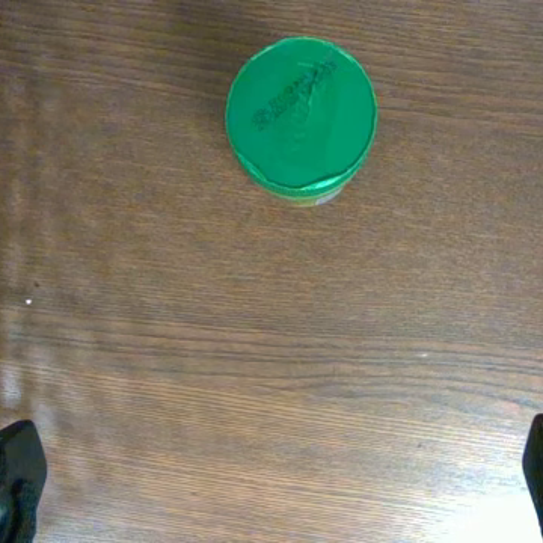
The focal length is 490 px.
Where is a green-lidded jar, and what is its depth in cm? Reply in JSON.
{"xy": [302, 103], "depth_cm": 21.0}
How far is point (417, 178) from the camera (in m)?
0.294
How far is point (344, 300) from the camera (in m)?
0.299
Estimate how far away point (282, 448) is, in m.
0.305
